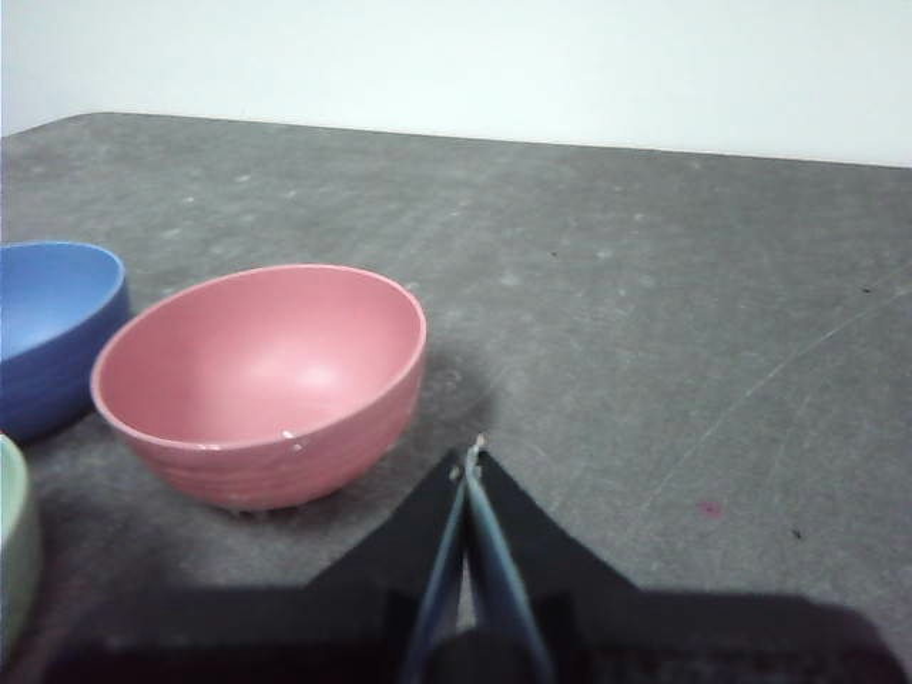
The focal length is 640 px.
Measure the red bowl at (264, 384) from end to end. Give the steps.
Real size ~ 13.1 cm
Endpoints: (103, 415), (422, 362)
Size in the image = sqrt((422 - 103)**2 + (415 - 362)**2) = 323 px
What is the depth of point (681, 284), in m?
0.48
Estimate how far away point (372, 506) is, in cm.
31.1
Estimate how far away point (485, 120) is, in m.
0.79
